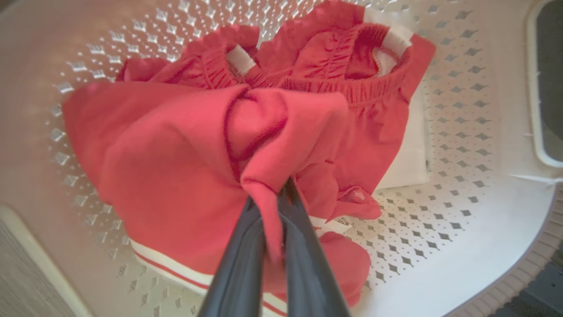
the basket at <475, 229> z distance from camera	16.0 centimeters
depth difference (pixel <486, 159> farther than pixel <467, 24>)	2.5 centimeters
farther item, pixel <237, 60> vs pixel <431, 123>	Pixel <431, 123>
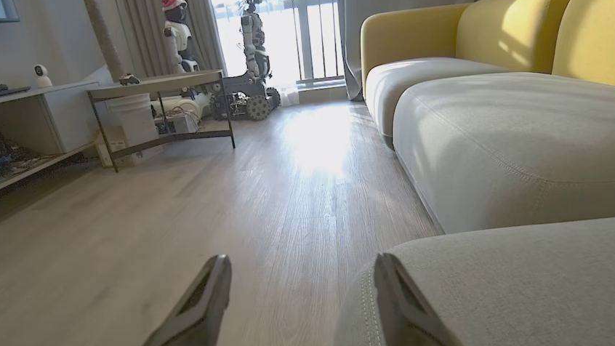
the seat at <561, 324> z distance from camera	23.0 centimeters
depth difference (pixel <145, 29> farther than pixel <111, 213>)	182.0 centimeters
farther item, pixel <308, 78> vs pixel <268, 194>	Pixel <308, 78>
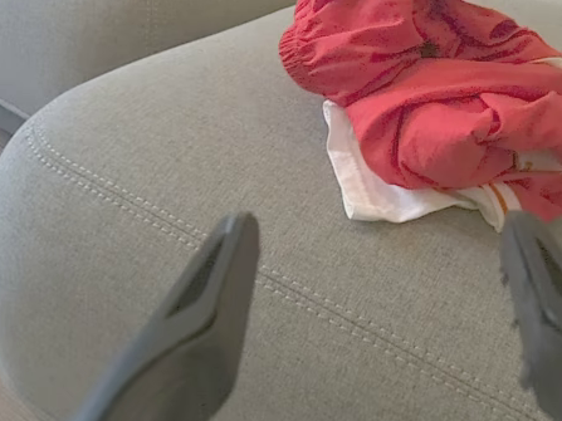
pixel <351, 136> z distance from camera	38.7 centimeters
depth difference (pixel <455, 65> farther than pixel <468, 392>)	5.8 centimeters
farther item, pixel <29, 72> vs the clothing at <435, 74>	Pixel <29, 72>
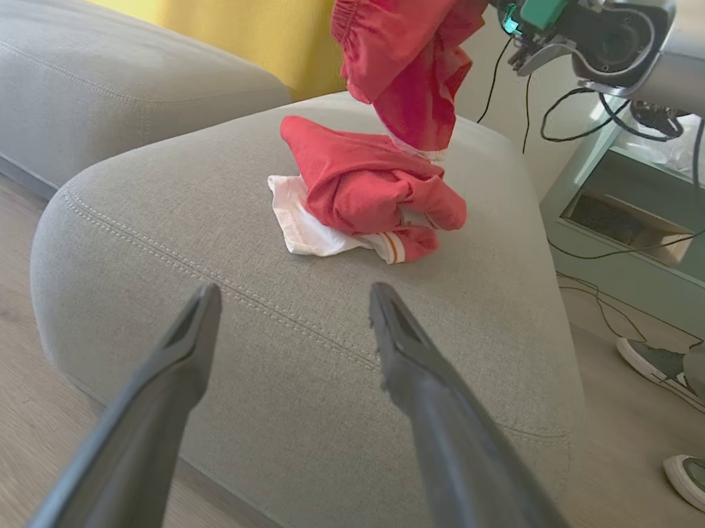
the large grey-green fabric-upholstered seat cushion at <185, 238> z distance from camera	30.6 centimeters
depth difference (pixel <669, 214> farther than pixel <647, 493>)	51.7 centimeters
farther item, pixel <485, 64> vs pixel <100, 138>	Pixel <485, 64>
